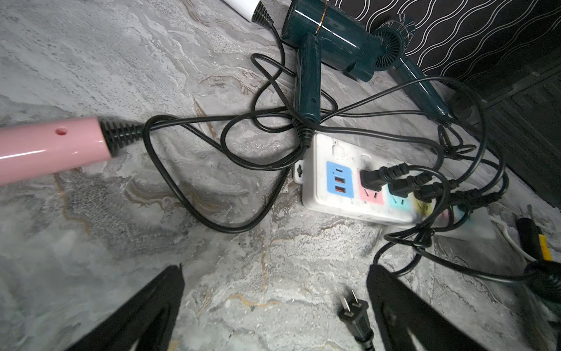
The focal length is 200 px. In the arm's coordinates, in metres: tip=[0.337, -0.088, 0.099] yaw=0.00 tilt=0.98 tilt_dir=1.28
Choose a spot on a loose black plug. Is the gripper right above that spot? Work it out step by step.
Loose black plug: pixel (354, 311)
Where the gripper would land: (236, 272)
Offset right in the image ≈ 0.111 m
Offset up in the image ≈ -0.032 m
Image right, in the arm's axes = (cos(yaw), sin(yaw)) = (cos(0.00), sin(0.00)) = (1.000, 0.000)
Image up, in the arm's axes = (-sin(yaw), cos(yaw)) = (0.000, 1.000)
Move = offset right * image right + offset up * image up = 0.111 * (1.000, 0.000) + (-0.032) * (0.000, 1.000) = (0.111, -0.032) m
New position = tip + move = (0.337, -0.088) + (0.111, -0.032) = (0.448, -0.120) m
Length of the move = sqrt(0.111^2 + (-0.032)^2) = 0.116 m
Lined up (within 0.02 m)? 0.116 >= 0.02, so no
